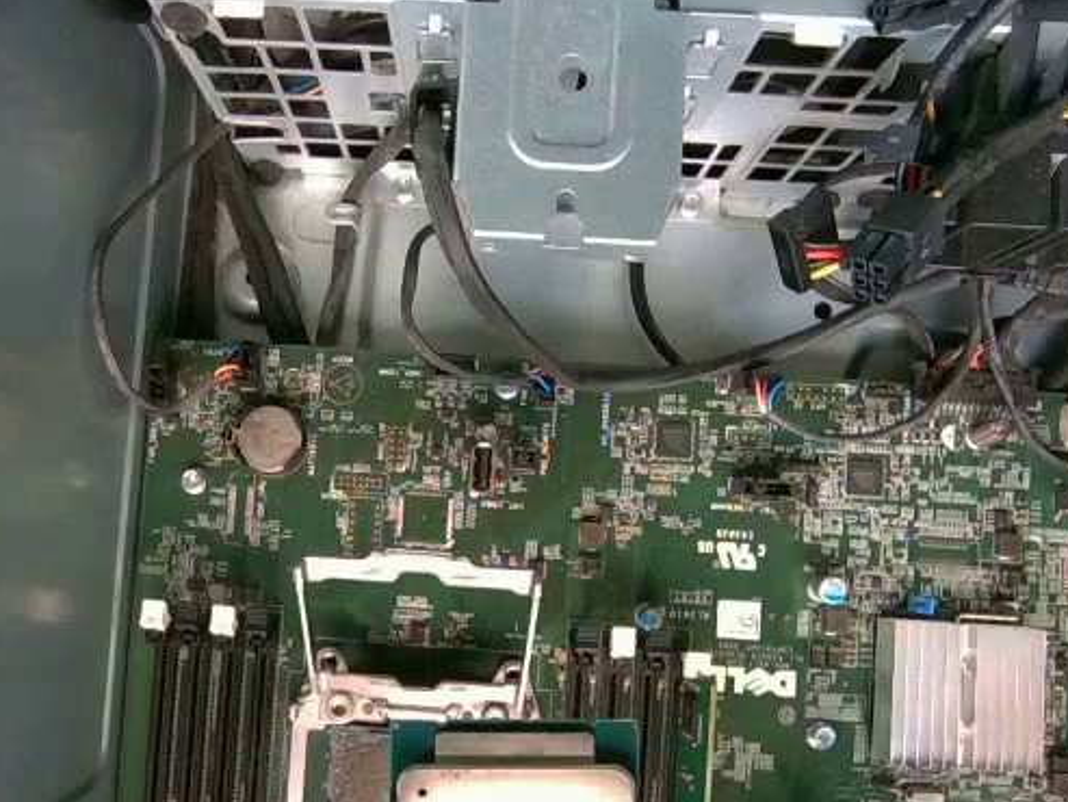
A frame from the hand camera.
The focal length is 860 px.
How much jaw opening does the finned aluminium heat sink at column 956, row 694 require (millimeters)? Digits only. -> 48
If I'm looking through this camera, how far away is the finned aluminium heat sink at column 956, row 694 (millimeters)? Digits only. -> 243
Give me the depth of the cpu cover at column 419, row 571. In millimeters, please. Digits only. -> 259
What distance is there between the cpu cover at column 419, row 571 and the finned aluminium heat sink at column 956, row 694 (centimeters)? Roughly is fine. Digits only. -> 16
